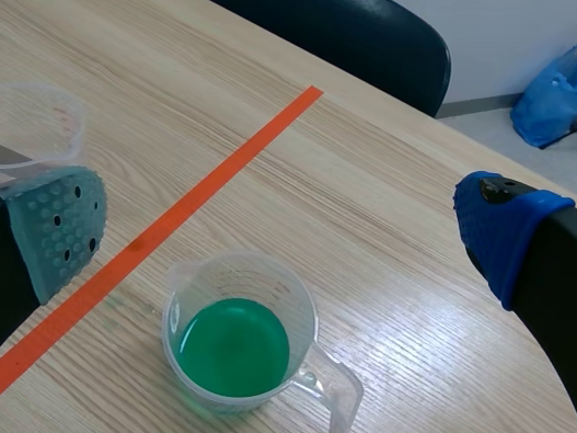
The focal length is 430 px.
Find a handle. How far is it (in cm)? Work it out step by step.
Location: (324, 377)
Edge pixels: (316, 399), (354, 372)
Span in the image = √((354 − 316)² + (399 − 372)²) = 47 px
Actual span ≈ 3.4 cm
Distance from the camera = focal length × actual span / span in the image = 430 × 3.4 / 47 = 31.1 cm
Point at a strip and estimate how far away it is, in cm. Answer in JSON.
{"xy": [0, 375], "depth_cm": 28.5}
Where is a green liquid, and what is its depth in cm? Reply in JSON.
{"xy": [233, 346], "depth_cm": 30.8}
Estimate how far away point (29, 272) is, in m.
0.086
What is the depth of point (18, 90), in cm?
34.1
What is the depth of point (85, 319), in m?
0.320
